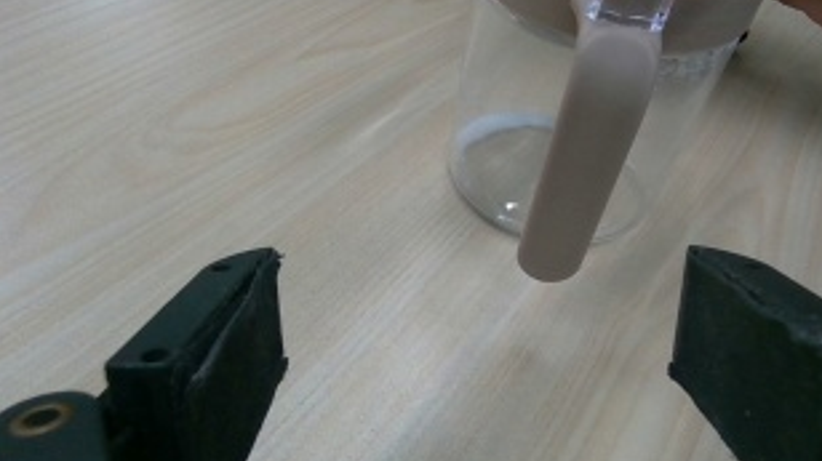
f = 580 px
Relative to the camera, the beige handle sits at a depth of 0.12 meters.
